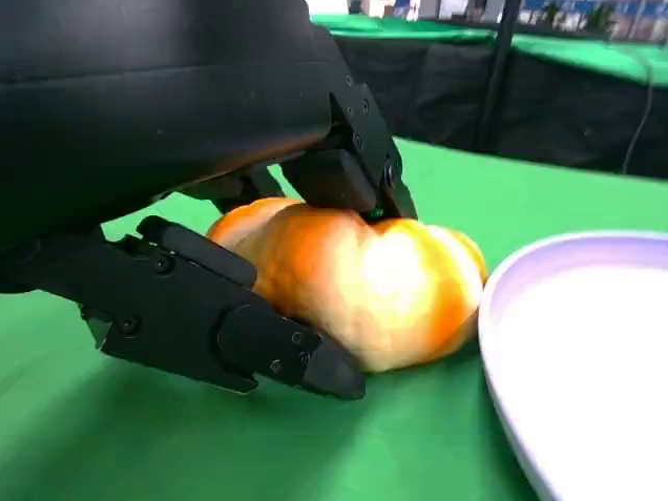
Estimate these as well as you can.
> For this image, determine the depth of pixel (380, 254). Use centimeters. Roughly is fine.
Depth: 13 cm.
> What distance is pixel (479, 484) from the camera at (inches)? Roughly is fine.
4 in or so.
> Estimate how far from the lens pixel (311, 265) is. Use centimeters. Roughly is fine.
Pixel (311, 265) sits about 12 cm away.
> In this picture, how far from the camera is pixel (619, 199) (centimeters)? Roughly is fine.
Depth: 32 cm.
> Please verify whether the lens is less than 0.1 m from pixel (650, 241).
Nope.
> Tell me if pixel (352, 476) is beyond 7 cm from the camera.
Yep.
